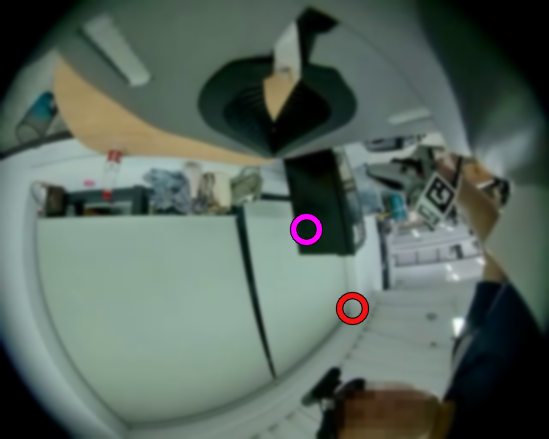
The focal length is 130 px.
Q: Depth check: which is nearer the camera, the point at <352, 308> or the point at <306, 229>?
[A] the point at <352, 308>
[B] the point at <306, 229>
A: B
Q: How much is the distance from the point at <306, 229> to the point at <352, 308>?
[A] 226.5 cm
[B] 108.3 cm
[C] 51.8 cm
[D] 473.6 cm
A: A
